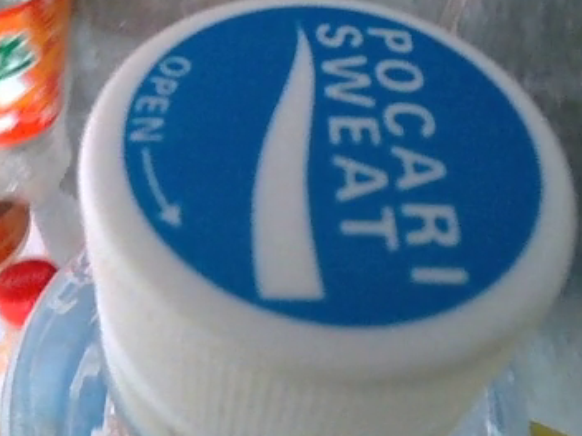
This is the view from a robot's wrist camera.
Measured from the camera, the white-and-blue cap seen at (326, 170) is 49 millimetres away.
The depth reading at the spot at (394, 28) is 63 millimetres.
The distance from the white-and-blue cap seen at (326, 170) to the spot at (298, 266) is 9 millimetres.
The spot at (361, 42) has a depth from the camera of 61 millimetres.
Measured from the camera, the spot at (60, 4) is 136 millimetres away.
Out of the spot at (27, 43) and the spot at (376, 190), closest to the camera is the spot at (376, 190).
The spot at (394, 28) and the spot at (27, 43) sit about 96 millimetres from each other.
